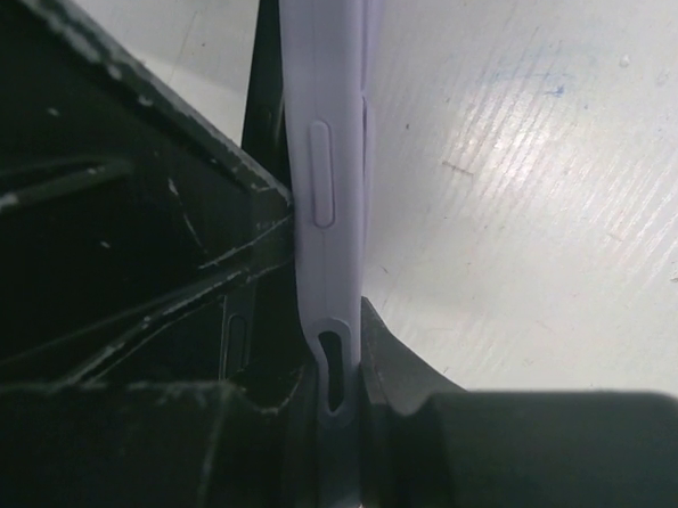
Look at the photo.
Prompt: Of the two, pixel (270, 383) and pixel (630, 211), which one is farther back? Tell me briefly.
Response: Comparing how far pixel (270, 383) and pixel (630, 211) are from the camera, the farther is pixel (630, 211).

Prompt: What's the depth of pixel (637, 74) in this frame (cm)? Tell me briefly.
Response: The depth of pixel (637, 74) is 12.6 cm.

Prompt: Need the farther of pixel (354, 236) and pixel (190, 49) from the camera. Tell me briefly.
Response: Depth comparison of pixel (354, 236) and pixel (190, 49): the farther is pixel (190, 49).

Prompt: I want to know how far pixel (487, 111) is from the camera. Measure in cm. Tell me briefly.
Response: Pixel (487, 111) sits 13.4 cm from the camera.

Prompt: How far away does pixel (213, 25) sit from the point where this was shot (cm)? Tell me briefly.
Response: The range from the camera to pixel (213, 25) is 13.4 cm.

